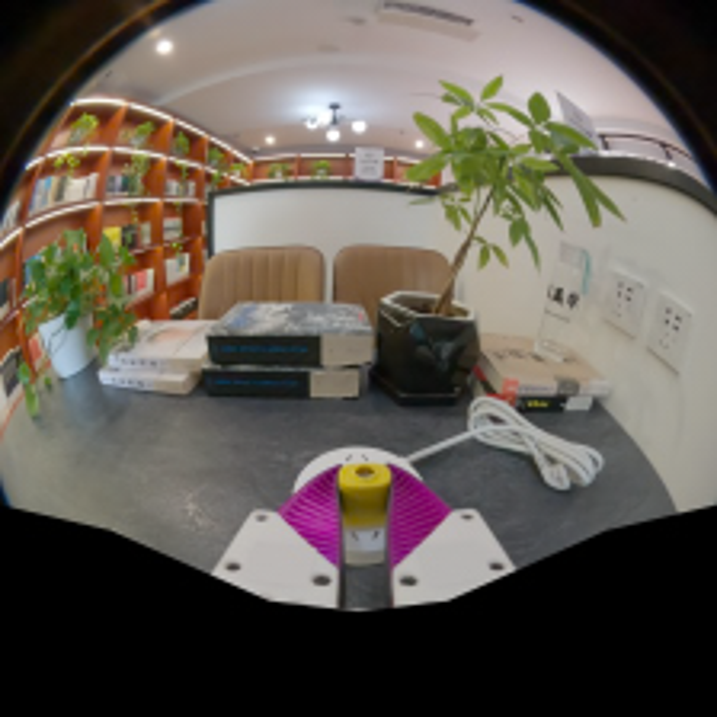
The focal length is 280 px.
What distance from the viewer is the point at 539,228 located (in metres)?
0.496

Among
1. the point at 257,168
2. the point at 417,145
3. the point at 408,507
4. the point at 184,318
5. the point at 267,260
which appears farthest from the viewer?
the point at 257,168

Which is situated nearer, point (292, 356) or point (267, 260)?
point (292, 356)

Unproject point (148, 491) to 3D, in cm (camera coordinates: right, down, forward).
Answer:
(-19.8, 12.6, 18.1)

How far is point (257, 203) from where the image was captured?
118.1cm

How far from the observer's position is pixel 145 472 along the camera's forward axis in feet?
0.658

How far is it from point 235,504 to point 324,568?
6.72 inches

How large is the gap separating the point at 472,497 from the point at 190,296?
11.668ft

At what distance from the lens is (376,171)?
121.0cm

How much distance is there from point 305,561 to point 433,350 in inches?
10.42

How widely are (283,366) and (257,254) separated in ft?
1.988

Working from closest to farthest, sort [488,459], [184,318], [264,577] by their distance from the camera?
1. [264,577]
2. [488,459]
3. [184,318]

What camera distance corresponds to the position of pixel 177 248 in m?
2.273

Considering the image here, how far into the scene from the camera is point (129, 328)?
359mm

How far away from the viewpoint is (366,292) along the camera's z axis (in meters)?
0.864

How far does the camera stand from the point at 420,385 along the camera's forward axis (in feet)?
1.067

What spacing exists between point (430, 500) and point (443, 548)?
0.033 m

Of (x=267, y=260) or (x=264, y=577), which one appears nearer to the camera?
(x=264, y=577)

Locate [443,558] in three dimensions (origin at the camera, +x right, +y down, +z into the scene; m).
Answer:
(0.027, 0.064, 0.069)

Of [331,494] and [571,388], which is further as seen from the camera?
[571,388]

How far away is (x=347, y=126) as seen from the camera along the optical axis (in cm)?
271.7

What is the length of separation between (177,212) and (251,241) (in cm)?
184.2

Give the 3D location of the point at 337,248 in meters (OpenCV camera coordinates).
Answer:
(-0.106, -0.543, 1.314)
